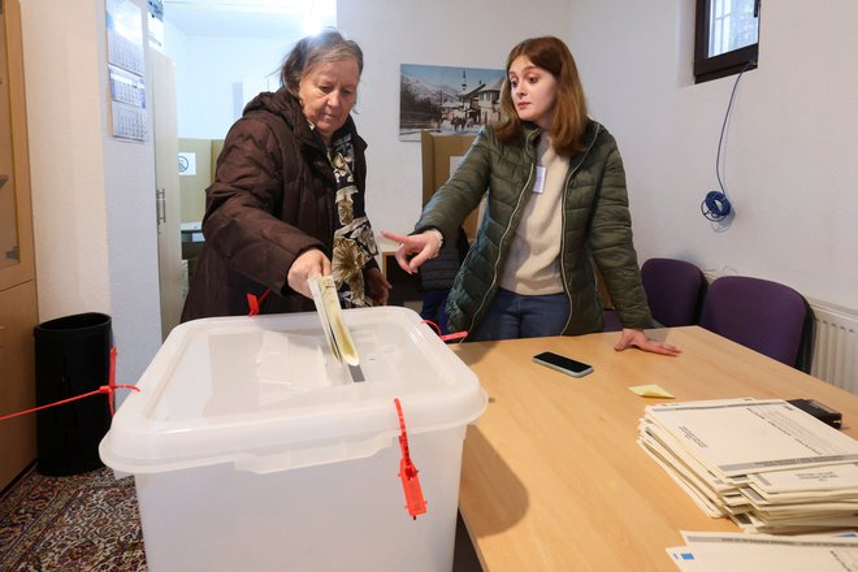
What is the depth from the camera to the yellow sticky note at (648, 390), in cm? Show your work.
Edges: (629, 390), (670, 392)
True size across the line of sight ≈ 8.7 cm
Size in the image = √((670 − 629)² + (392 − 390)²) = 41 px
Focal length ≈ 580 px
Distance = focal length × true size / size in the image = 580 × 8.7 / 41 = 123.1 cm
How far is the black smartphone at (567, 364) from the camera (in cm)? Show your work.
Edges: (534, 355), (590, 374)
True size across the line of sight ≈ 14.0 cm
Size in the image = √((590 − 534)² + (374 − 355)²) = 59 px
Distance = focal length × true size / size in the image = 580 × 14.0 / 59 = 137.6 cm
